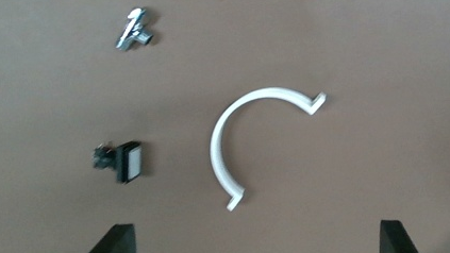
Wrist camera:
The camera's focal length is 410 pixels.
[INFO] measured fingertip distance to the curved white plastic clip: 0.377 metres
